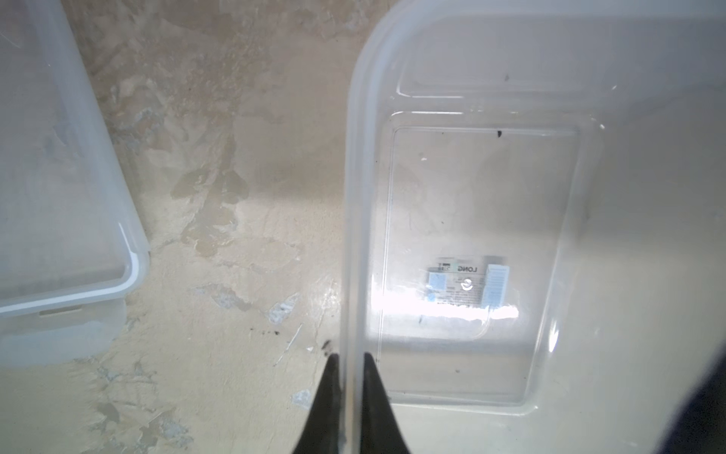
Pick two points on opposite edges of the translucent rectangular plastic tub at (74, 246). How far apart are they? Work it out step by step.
True size: about 19.5 cm
Opposite edges: (74, 41), (74, 357)
Apparent size = 357 - 41 = 316 px
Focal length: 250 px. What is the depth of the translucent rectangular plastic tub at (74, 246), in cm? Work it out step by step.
Distance = focal length * true size / apparent size = 250 * 19.5 / 316 = 15.4 cm
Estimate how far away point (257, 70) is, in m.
0.140
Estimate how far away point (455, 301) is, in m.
0.166
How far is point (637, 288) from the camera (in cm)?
15.7
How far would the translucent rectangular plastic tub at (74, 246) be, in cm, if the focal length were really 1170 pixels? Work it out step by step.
Distance = focal length * true size / apparent size = 1170 * 19.5 / 316 = 72.2 cm
